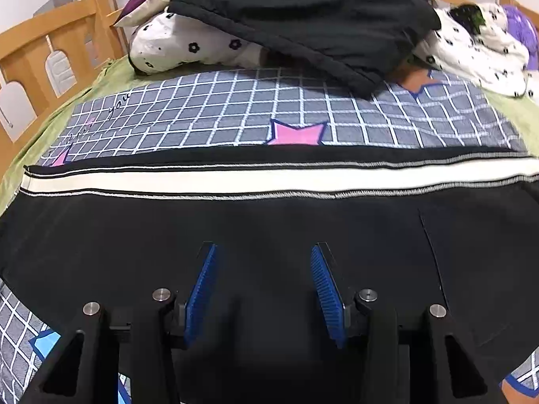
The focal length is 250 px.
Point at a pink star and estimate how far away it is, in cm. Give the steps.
Position in the image: (284, 134)
Opposite edges: (271, 132), (322, 135)
Span in pixels = sqrt((322 - 271)**2 + (135 - 132)**2) = 51 px
Actual span ~ 6.9 cm
Depth = focal length * actual span / span in pixels = 250 * 6.9 / 51 = 33.8 cm
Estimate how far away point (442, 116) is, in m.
0.32
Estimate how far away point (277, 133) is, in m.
0.33
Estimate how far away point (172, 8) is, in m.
0.40
